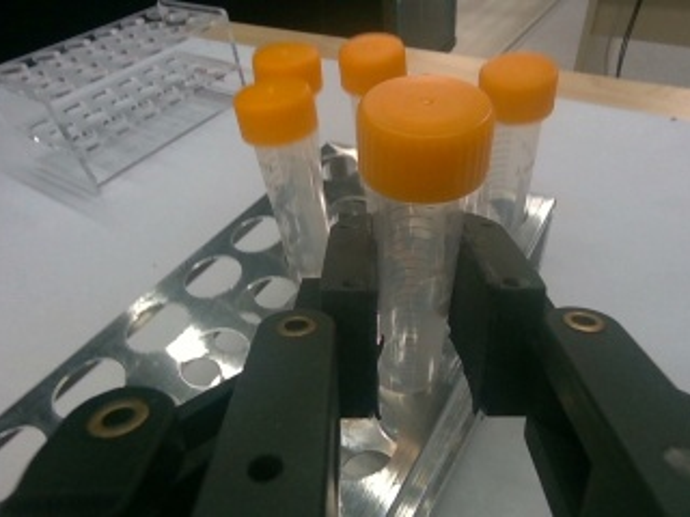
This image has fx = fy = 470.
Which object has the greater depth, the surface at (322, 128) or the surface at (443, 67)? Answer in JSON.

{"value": "surface at (443, 67)"}

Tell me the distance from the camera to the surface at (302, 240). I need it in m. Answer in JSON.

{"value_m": 0.149}

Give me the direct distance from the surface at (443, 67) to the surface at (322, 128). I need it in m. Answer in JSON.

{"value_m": 0.182}

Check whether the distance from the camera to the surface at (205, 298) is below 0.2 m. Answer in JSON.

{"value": true}

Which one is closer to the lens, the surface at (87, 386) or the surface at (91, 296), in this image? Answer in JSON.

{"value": "surface at (87, 386)"}

